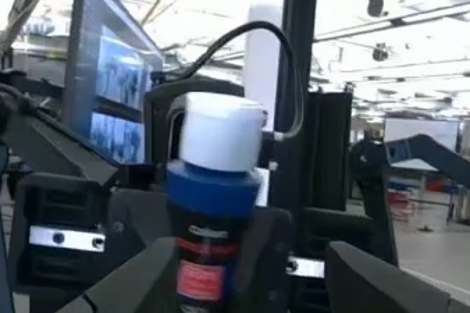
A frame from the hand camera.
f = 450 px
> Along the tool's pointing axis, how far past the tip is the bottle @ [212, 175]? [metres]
0.038 m in the pointing direction.
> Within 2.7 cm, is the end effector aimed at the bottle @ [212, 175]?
yes
